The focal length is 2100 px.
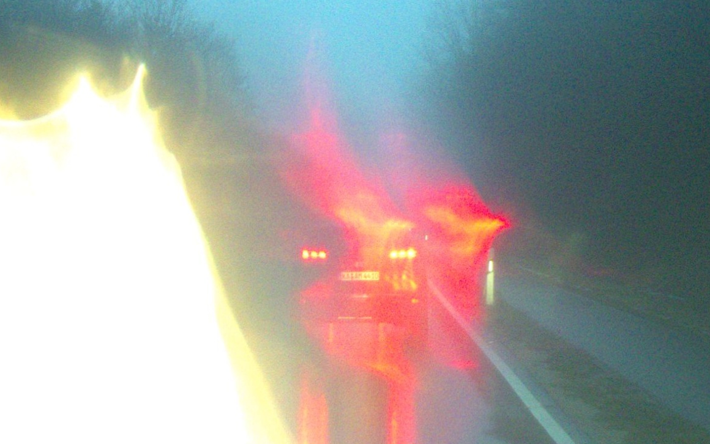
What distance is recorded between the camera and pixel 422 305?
1003 inches

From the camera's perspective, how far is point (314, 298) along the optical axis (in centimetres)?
2542

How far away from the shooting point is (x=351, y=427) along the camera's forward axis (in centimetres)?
2539

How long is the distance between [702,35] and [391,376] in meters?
25.0

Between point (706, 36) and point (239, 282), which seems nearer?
point (239, 282)

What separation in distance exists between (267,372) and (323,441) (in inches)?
42.1

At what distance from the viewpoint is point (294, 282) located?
2545 centimetres

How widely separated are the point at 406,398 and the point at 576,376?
13.2ft

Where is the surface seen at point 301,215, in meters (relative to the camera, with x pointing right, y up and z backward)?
(-0.65, 0.08, -25.53)

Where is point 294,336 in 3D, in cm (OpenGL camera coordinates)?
(-73, -139, -2551)

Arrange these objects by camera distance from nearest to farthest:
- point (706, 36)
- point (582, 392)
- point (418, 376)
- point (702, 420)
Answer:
point (702, 420)
point (582, 392)
point (418, 376)
point (706, 36)

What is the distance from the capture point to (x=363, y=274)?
25.5m

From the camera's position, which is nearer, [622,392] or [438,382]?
[622,392]

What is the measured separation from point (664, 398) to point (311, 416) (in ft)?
25.7

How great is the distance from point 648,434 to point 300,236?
10.3 m

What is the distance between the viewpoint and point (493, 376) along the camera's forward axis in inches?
996

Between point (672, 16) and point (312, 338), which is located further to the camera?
point (672, 16)

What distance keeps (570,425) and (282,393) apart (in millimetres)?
10152

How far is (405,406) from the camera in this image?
25.4 meters

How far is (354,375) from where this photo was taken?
25.6m

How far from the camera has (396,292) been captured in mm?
25355

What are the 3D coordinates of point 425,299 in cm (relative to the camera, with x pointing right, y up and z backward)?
(85, -94, -2541)

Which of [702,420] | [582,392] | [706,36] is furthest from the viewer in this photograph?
[706,36]
